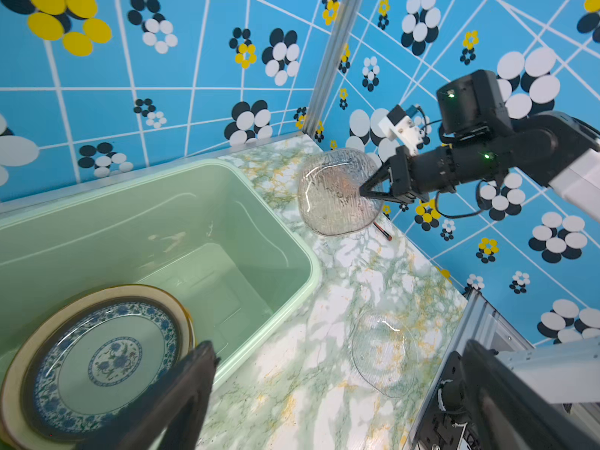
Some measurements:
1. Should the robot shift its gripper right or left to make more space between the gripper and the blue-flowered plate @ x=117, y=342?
Right
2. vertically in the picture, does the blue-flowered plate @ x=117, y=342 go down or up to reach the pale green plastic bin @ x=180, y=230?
Up
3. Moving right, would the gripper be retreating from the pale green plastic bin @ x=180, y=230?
Yes
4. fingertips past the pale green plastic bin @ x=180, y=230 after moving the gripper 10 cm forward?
No
